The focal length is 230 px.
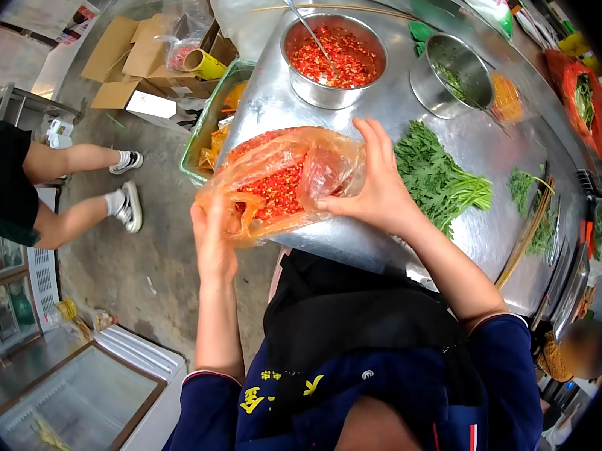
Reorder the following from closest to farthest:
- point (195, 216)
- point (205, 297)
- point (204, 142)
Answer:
point (205, 297) → point (195, 216) → point (204, 142)

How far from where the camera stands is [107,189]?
1330 millimetres

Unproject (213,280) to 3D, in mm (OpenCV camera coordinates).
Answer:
(-108, 69, 270)

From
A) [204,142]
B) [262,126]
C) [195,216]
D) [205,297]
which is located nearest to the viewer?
[205,297]

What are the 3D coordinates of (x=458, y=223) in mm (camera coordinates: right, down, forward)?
(300, -4, 366)

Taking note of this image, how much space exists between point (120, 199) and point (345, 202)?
111.1 cm

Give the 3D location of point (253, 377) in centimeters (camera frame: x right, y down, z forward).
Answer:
(-4.5, 15.3, 19.2)

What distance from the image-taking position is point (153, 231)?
1083 mm

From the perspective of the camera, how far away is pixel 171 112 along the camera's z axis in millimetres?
745

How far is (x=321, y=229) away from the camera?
0.37 m

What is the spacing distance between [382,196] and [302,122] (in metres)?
0.20

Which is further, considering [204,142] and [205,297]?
[204,142]

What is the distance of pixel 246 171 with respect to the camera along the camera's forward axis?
0.31 metres

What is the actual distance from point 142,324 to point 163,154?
1.06 meters

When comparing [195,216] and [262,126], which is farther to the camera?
[262,126]

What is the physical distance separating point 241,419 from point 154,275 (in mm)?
1227

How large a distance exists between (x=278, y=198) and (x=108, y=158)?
3.084 feet

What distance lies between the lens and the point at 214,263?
0.27 m

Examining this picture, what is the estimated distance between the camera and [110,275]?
1106 millimetres

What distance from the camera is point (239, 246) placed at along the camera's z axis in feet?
1.07

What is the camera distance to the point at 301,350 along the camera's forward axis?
8.11 inches

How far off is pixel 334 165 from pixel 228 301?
22.3cm
